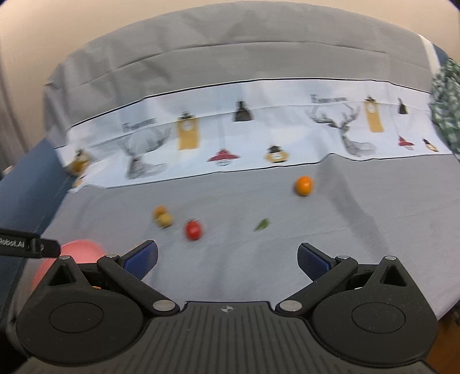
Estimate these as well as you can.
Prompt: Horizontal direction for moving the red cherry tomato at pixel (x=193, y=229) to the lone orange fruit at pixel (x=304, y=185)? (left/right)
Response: Right.

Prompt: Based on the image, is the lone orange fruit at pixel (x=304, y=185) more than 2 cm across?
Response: Yes.

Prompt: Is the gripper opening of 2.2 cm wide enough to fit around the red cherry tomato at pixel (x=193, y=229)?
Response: No.

